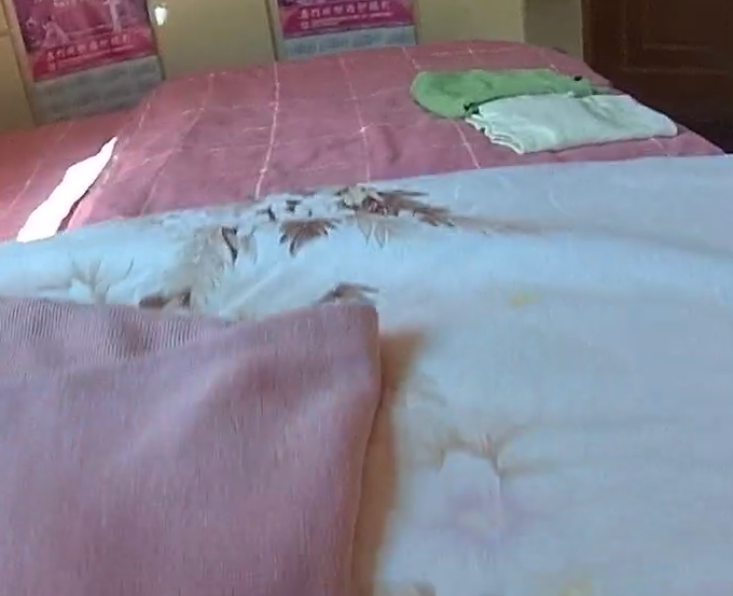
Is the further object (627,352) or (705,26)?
(705,26)

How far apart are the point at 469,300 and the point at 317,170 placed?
0.86 meters

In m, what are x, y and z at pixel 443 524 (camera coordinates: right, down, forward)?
(0.019, 0.053, 0.185)

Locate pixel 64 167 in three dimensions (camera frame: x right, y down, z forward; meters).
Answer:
(-0.566, -0.271, 1.468)

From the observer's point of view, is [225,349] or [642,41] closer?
[225,349]

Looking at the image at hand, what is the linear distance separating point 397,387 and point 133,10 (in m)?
2.22

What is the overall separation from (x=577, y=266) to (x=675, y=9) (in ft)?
9.51

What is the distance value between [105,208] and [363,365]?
0.89 m

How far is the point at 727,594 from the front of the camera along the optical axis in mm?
158

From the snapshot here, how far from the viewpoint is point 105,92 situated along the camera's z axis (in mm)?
2257

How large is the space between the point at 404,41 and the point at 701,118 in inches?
51.79

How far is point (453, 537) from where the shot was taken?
0.595ft

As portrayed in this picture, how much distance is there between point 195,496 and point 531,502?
83mm

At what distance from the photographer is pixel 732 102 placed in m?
2.92

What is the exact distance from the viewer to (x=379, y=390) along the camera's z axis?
23.3 centimetres

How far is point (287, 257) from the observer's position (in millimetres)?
309

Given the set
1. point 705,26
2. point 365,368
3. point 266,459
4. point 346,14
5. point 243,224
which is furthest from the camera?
point 705,26

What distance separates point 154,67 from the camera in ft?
7.39

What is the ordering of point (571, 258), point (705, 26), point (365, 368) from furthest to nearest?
point (705, 26)
point (571, 258)
point (365, 368)

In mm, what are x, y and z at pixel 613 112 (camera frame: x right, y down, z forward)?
(388, -305, 1212)

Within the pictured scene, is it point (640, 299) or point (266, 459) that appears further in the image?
point (640, 299)

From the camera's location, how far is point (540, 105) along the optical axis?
125.3 centimetres

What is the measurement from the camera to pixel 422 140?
3.858 feet
